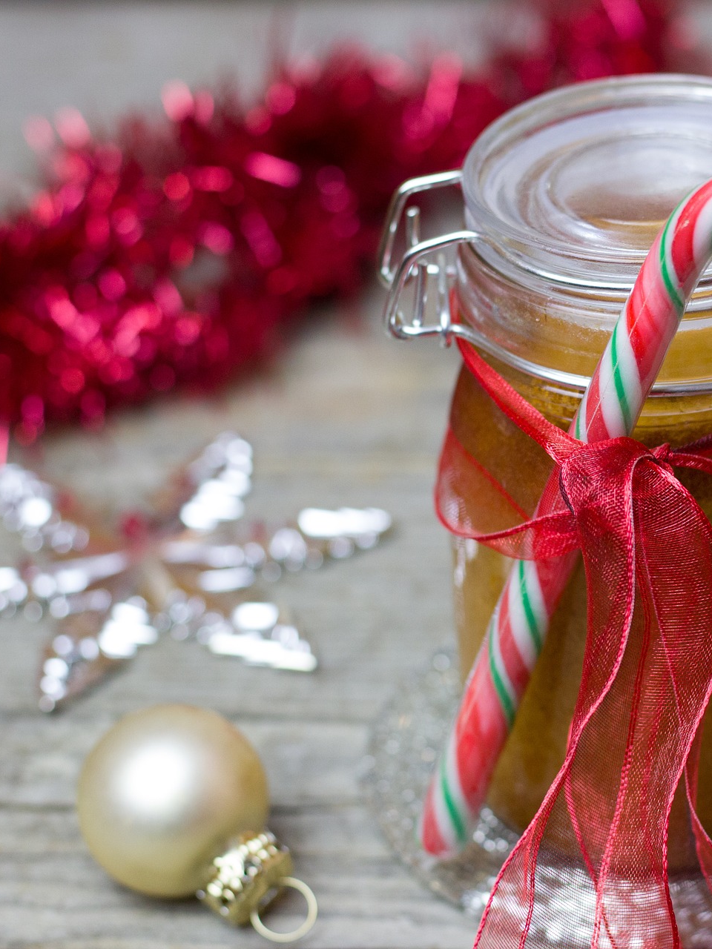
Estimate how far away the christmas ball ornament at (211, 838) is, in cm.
65.3
